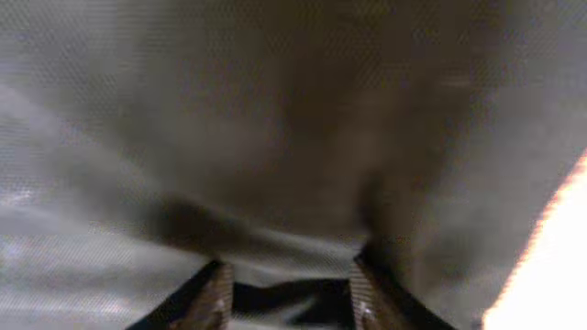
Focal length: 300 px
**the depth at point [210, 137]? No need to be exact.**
75 mm

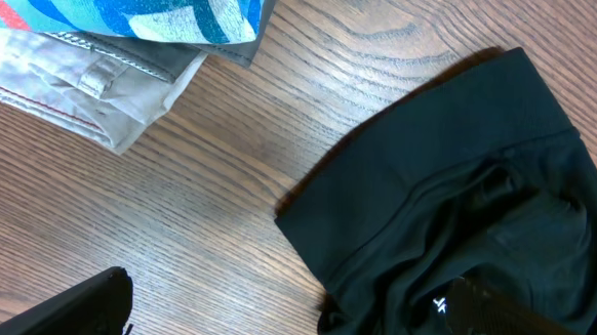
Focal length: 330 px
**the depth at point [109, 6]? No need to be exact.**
109 mm

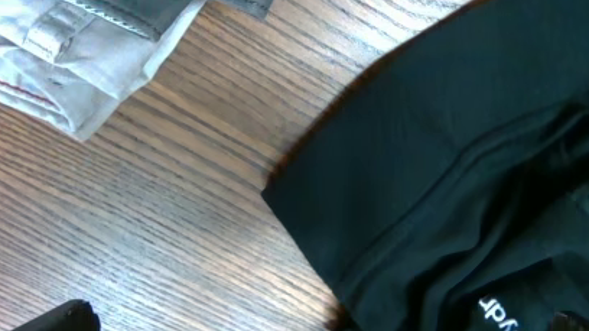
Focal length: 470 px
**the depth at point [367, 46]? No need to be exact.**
204 mm

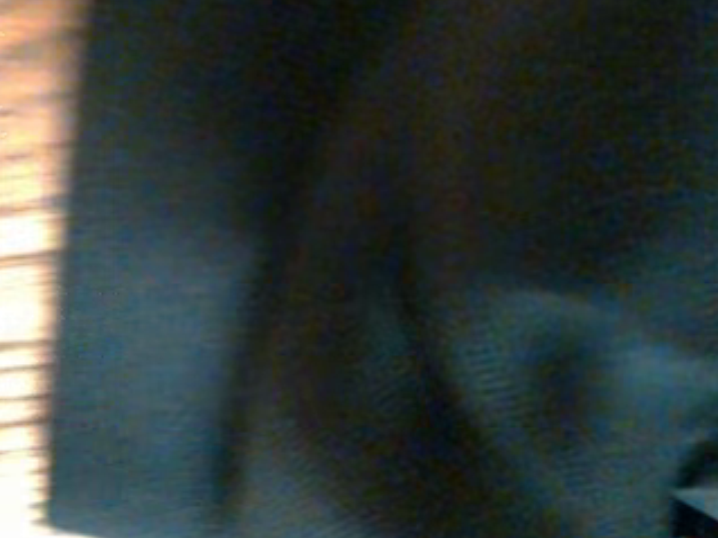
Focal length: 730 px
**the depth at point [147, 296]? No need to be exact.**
101 mm

